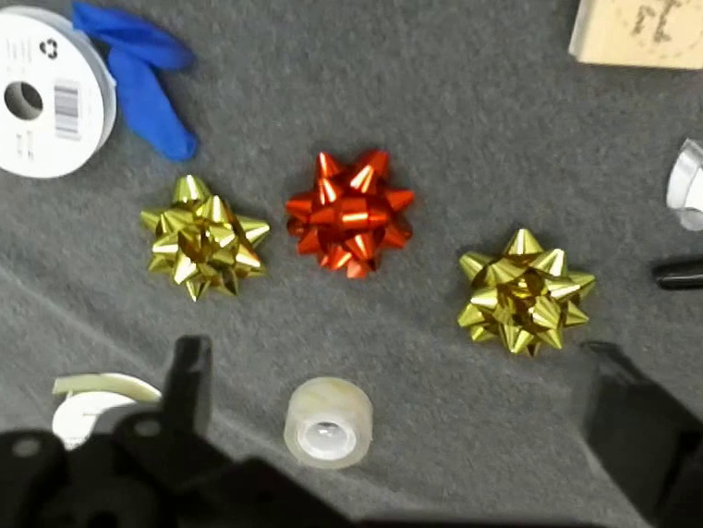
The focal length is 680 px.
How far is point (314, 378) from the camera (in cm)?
42.5
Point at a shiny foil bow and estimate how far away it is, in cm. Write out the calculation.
Pixel: (520, 310)
Edges: (512, 352), (533, 235)
Apparent size = √((533 - 512)² + (352 - 235)²) = 119 px
True size ≈ 6.3 cm
Depth = focal length · true size / apparent size = 680 · 6.3 / 119 = 36.0 cm
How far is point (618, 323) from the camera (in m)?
0.374
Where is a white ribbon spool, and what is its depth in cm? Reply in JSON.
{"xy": [28, 81], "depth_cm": 32.8}
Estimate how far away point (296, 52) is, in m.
0.322
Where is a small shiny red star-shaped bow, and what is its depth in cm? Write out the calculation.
Pixel: (348, 222)
Edges: (319, 264), (387, 161)
Apparent size = √((387 - 319)² + (264 - 161)²) = 123 px
True size ≈ 6.3 cm
Depth = focal length · true size / apparent size = 680 · 6.3 / 123 = 34.8 cm
